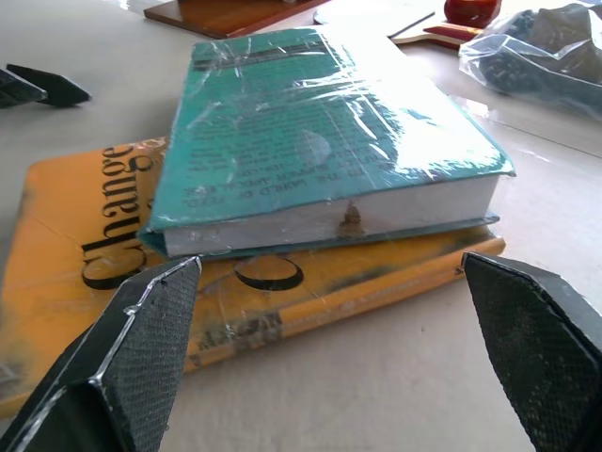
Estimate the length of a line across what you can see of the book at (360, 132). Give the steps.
True span ≈ 15.3 cm
Opposite edges: (168, 152), (472, 121)
Span in the image = √((472 - 168)² + (152 - 121)²) = 306 px
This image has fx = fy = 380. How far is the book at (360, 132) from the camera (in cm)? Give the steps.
Distance from the camera = focal length × true span / span in the image = 380 × 15.3 / 306 = 19.0 cm
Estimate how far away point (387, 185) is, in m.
0.153
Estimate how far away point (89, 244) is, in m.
0.176
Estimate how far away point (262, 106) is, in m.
0.213
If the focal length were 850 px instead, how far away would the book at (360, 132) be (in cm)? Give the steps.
Distance from the camera = focal length × true span / span in the image = 850 × 15.3 / 306 = 42.5 cm
